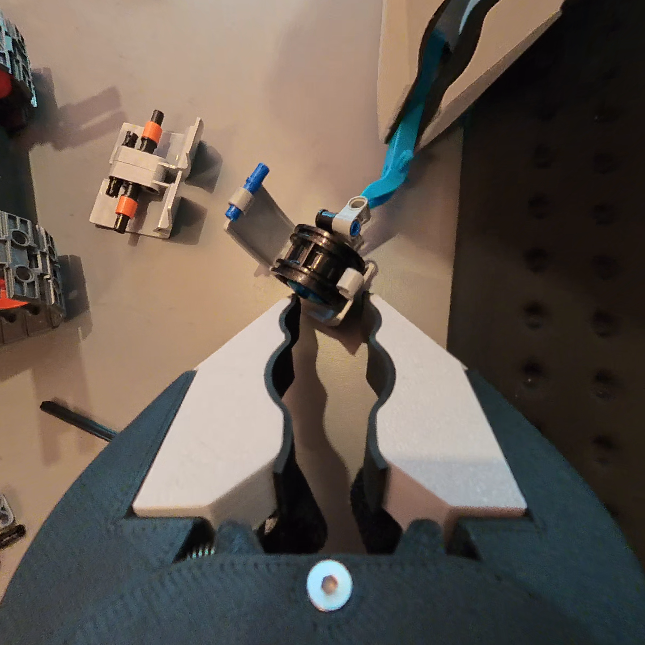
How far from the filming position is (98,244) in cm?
18.2

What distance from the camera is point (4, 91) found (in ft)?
0.636

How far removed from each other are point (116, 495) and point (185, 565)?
0.88 inches

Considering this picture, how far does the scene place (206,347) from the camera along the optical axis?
0.164 meters

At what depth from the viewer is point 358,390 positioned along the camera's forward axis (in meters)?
0.151

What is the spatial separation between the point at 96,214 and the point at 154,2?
0.131 metres

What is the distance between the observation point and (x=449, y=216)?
163mm

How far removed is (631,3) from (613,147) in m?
0.069

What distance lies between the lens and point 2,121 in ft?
0.652

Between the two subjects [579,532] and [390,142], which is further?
[390,142]

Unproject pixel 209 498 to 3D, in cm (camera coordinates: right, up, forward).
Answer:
(-2.0, -3.1, 6.3)

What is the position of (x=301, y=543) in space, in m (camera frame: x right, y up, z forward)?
(-0.008, -0.088, 0.140)

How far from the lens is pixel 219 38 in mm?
201

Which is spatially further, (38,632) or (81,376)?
(81,376)

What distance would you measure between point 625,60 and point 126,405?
25.5 centimetres

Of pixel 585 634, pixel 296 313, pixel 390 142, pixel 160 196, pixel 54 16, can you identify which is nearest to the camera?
pixel 585 634

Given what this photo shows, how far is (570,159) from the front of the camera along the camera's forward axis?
14.0cm

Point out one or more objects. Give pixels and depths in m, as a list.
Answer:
- black wheel assembly (317, 266): 0.124 m
- black studded mat (600, 324): 0.126 m
- black axle (74, 419): 0.159 m
